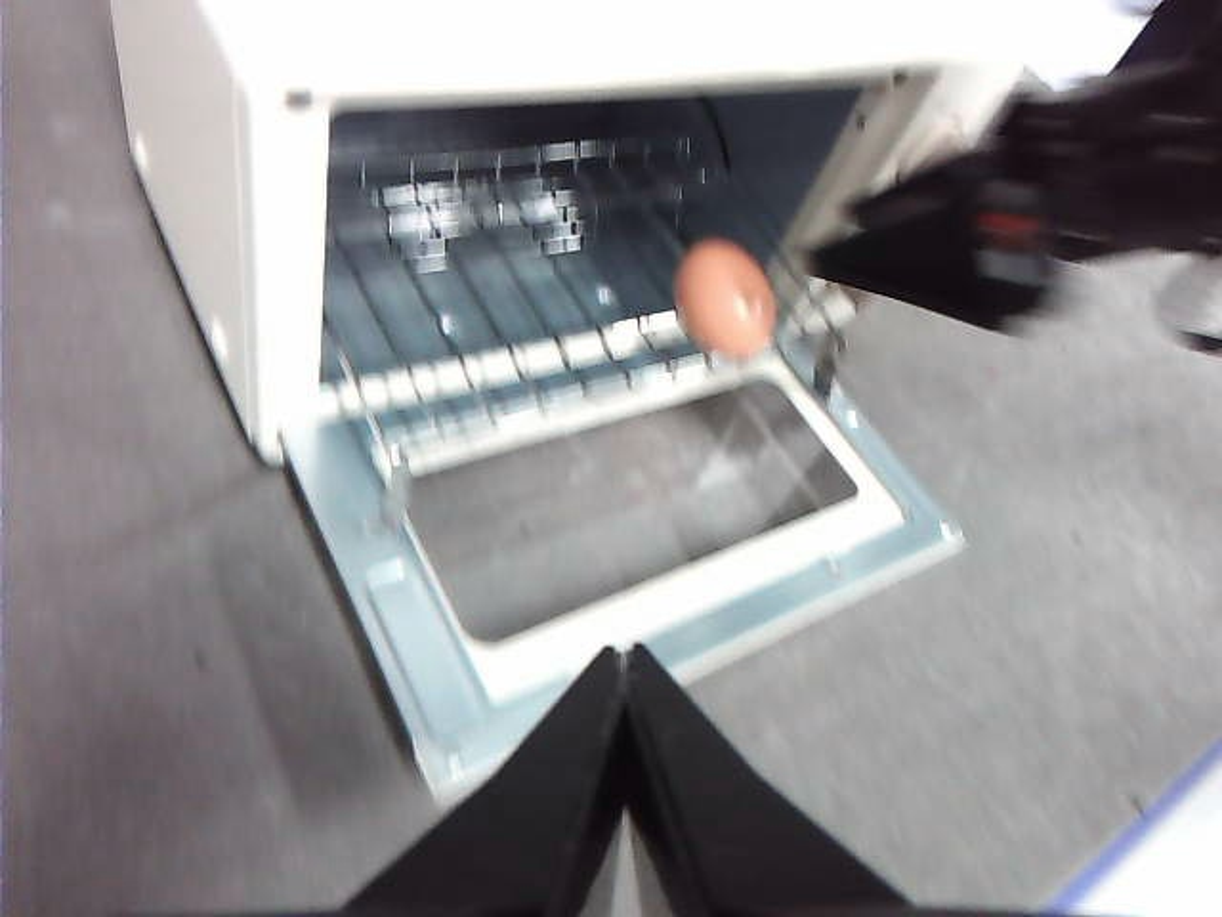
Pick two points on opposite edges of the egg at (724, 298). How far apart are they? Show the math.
Actual size ≈ 4.9 cm
Endpoints: (676, 298), (776, 298)
Size in the image = 776 - 676 = 100 px
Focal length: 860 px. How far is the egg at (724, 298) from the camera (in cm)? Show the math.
Distance = focal length · actual size / size in the image = 860 · 4.9 / 100 = 42.1 cm
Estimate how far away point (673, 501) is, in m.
0.457
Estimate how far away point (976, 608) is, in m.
0.478
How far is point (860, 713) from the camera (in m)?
0.415
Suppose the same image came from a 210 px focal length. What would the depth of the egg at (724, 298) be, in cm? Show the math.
Distance = focal length · actual size / size in the image = 210 · 4.9 / 100 = 10.3 cm
